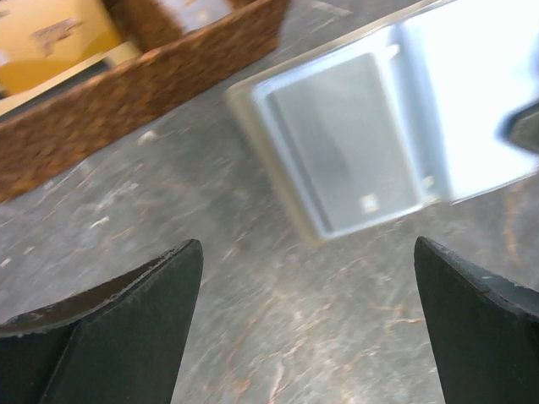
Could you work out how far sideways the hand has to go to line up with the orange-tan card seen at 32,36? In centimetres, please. Approximately 18.4cm to the left.
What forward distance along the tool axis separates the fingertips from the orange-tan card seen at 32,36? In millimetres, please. It's 160mm.
